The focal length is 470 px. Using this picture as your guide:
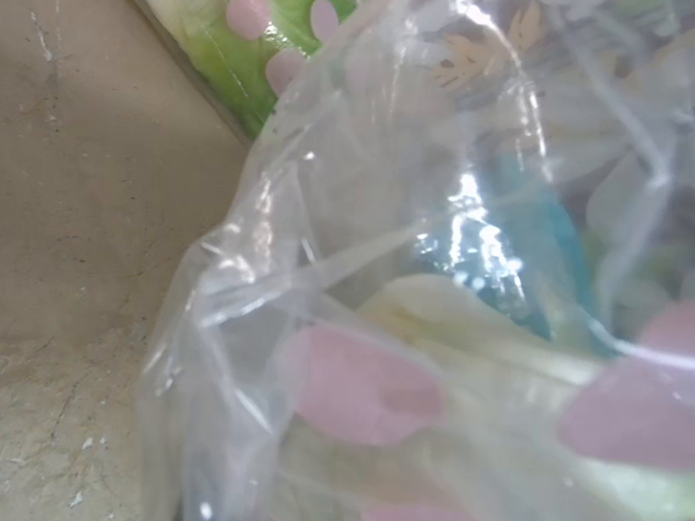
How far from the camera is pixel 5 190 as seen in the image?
173 mm

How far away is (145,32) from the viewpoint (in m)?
0.266

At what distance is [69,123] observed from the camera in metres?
0.206

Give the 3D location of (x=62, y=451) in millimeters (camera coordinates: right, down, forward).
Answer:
(-118, 76, 178)

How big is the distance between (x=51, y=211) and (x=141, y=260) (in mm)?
53

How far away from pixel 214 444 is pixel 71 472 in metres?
0.132

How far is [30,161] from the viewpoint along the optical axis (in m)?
0.185

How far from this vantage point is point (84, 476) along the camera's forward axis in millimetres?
184

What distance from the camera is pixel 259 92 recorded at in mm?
286

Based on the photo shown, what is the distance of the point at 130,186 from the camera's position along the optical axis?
232 mm

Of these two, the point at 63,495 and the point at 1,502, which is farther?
the point at 63,495

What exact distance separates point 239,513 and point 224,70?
25.3 cm

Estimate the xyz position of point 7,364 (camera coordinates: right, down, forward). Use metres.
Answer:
(-0.136, 0.041, 0.164)

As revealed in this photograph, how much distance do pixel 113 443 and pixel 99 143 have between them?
0.140 m

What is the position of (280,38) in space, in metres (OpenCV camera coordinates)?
(-0.039, -0.122, 0.264)

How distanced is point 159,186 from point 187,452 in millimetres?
194

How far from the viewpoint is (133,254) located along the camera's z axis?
225mm

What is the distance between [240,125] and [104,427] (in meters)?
0.201

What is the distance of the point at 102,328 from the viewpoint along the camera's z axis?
8.00 inches
